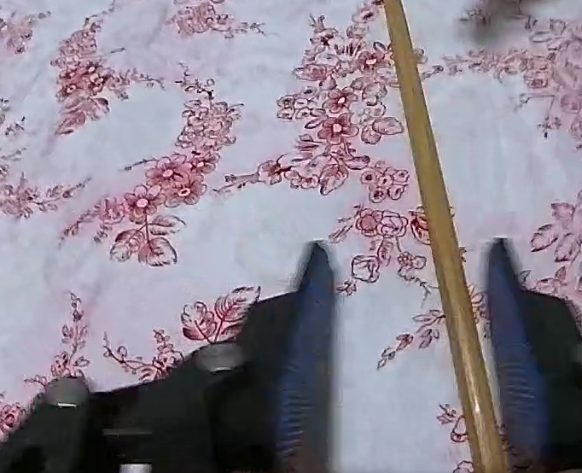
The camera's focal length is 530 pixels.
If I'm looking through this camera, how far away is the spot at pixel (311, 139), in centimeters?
About 15.6 cm from the camera.
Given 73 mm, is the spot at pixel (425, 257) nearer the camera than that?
Nope
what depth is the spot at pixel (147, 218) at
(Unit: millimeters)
The depth is 149 mm.
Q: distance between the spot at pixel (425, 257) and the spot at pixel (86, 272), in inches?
About 3.7 in.
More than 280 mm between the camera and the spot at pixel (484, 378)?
Nope
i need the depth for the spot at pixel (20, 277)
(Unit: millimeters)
144 mm from the camera.
